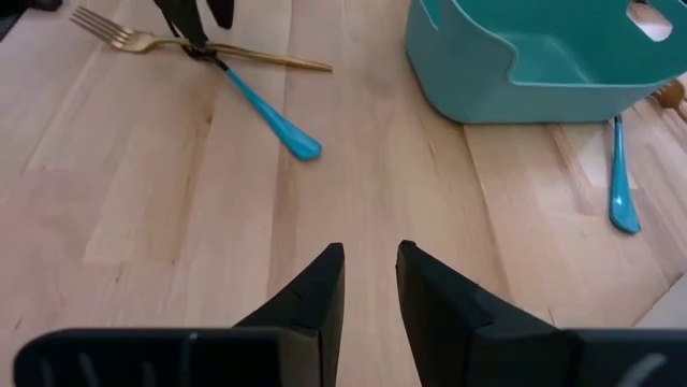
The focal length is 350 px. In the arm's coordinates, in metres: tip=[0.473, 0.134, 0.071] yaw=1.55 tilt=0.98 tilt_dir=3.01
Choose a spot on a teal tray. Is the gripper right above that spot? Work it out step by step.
Teal tray: at (526, 60)
Where the gripper would land: (339, 323)
Offset right in the image ~ 0.178 m
Offset up in the image ~ 0.246 m
Image right, in the arm's axes = (cos(yaw), sin(yaw)) = (cos(1.55), sin(1.55)) = (0.021, 1.000)
Image up, in the arm's axes = (-sin(yaw), cos(yaw)) = (-1.000, 0.021)
Move = offset right * image right + offset up * image up = 0.178 * (0.021, 1.000) + 0.246 * (-1.000, 0.021) = (-0.242, 0.183) m
Target = tip + move = (0.473, 0.134) + (-0.242, 0.183) = (0.231, 0.317) m
Distance to move = sqrt((-0.242)**2 + 0.183**2) = 0.303 m
Lined up (within 0.02 m)? 0.303 >= 0.02, so no
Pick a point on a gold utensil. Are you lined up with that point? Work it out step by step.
Gold utensil: at (132, 41)
Where the gripper would land: (339, 323)
Offset right in the image ~ -0.158 m
Offset up in the image ~ 0.195 m
Image right, in the arm's axes = (cos(yaw), sin(yaw)) = (cos(1.55), sin(1.55)) = (0.021, 1.000)
Image up, in the arm's axes = (-sin(yaw), cos(yaw)) = (-1.000, 0.021)
Move = offset right * image right + offset up * image up = -0.158 * (0.021, 1.000) + 0.195 * (-1.000, 0.021) = (-0.198, -0.154) m
Target = tip + move = (0.473, 0.134) + (-0.198, -0.154) = (0.275, -0.020) m
Distance to move = sqrt((-0.198)**2 + (-0.154)**2) = 0.251 m
Lined up (within 0.02 m)? 0.251 >= 0.02, so no
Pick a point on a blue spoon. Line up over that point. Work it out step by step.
Blue spoon: at (620, 205)
Where the gripper would land: (339, 323)
Offset right in the image ~ 0.203 m
Offset up in the image ~ 0.087 m
Image right, in the arm's axes = (cos(yaw), sin(yaw)) = (cos(1.55), sin(1.55)) = (0.021, 1.000)
Image up, in the arm's axes = (-sin(yaw), cos(yaw)) = (-1.000, 0.021)
Move = offset right * image right + offset up * image up = 0.203 * (0.021, 1.000) + 0.087 * (-1.000, 0.021) = (-0.083, 0.205) m
Target = tip + move = (0.473, 0.134) + (-0.083, 0.205) = (0.390, 0.339) m
Distance to move = sqrt((-0.083)**2 + 0.205**2) = 0.221 m
Lined up before moving (within 0.02 m)? 0.221 >= 0.02, so no
